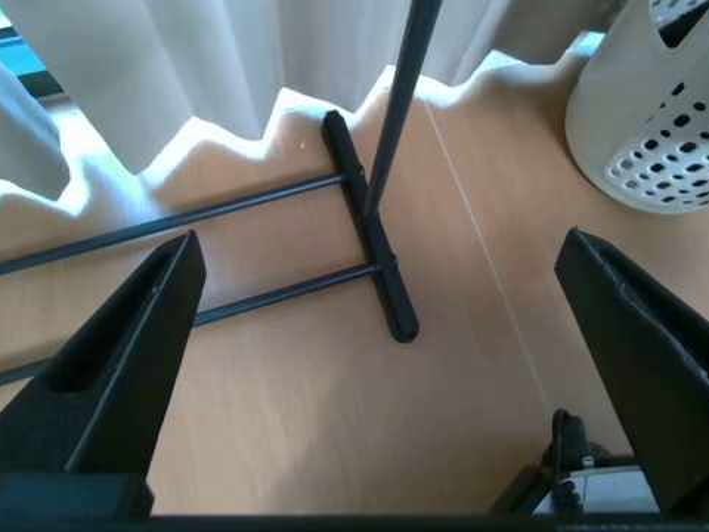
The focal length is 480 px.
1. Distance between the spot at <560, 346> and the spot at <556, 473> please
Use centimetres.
Around 32.0cm.
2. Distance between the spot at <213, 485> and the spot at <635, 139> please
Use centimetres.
Around 79.0cm.
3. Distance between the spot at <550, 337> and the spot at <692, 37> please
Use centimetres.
Around 44.1cm.
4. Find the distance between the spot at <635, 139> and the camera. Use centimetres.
That's 72.0cm.
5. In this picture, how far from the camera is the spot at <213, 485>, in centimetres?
It's about 67.3cm away.
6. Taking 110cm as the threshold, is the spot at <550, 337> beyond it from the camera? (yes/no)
no
